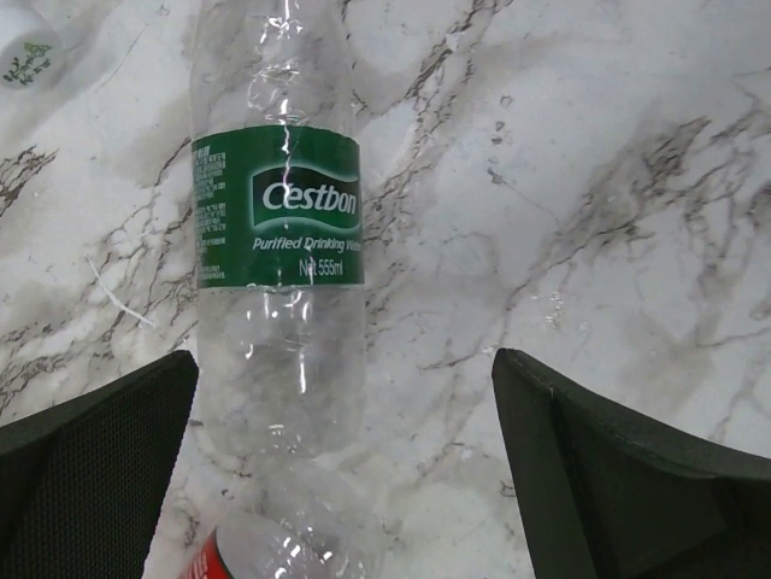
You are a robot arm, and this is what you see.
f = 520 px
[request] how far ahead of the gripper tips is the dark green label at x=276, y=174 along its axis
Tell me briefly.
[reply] 6 cm ahead.
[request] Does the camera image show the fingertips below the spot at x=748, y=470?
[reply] No.
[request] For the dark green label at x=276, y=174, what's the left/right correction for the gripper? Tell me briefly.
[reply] Just about 2 cm left.
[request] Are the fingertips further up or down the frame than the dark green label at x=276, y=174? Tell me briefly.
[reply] The fingertips are further down in the frame.
